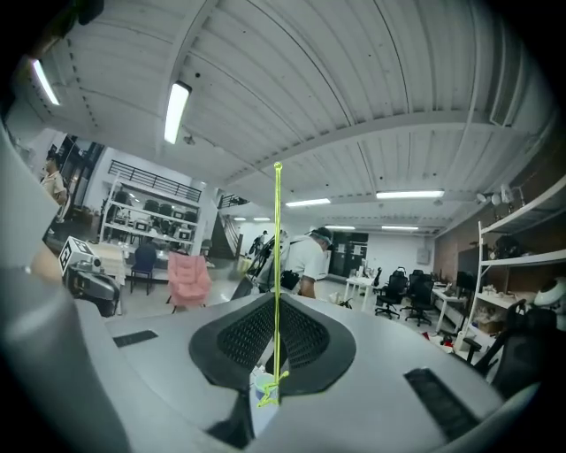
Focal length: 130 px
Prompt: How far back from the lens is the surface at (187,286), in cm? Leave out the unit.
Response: 177.2

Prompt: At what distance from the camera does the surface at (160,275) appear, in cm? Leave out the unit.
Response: 224.6

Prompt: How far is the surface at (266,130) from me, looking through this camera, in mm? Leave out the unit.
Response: 1732

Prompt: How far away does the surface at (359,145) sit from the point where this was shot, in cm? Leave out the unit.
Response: 161.3

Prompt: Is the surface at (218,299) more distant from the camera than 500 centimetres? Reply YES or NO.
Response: NO.

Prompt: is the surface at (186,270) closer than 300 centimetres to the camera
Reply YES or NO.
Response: YES.

